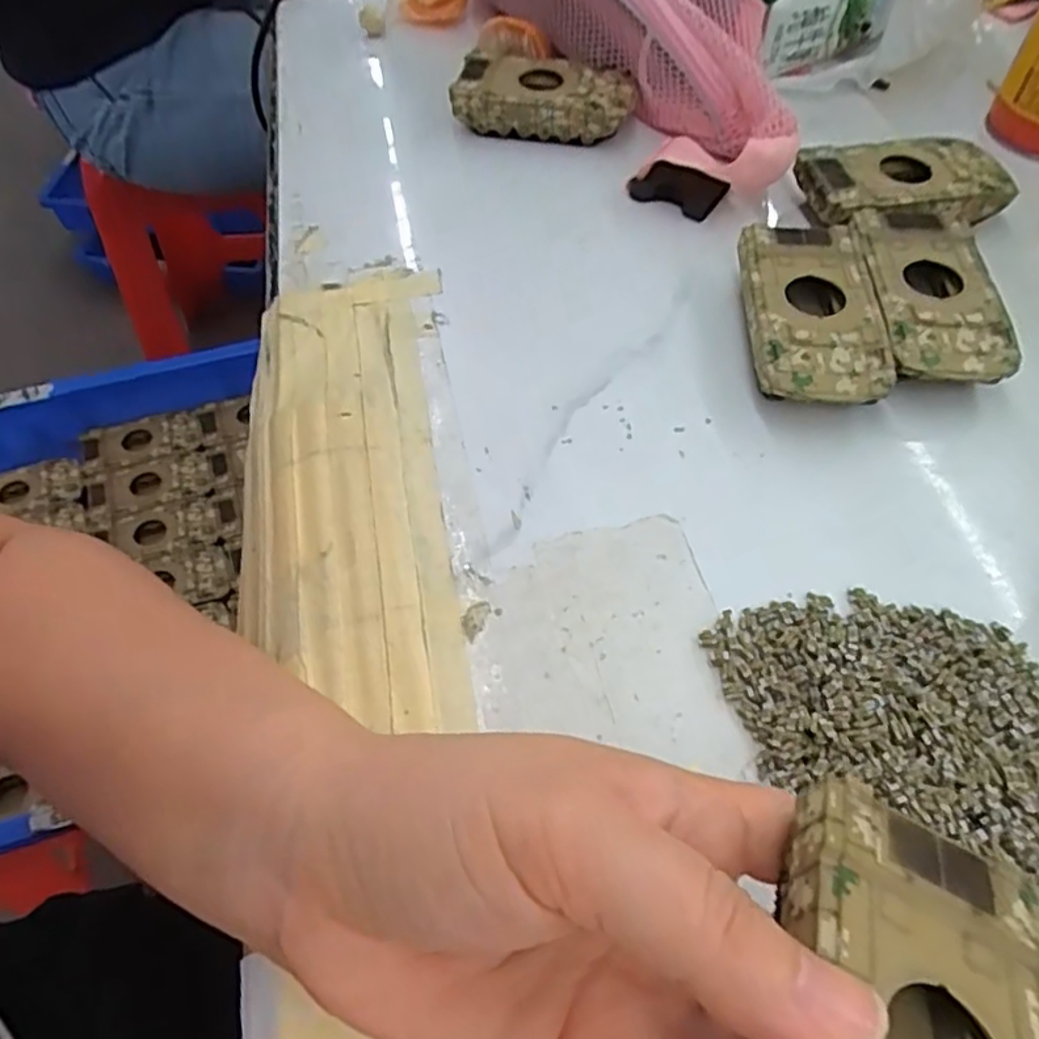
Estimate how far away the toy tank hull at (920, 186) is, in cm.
36.5
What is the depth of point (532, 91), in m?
0.40
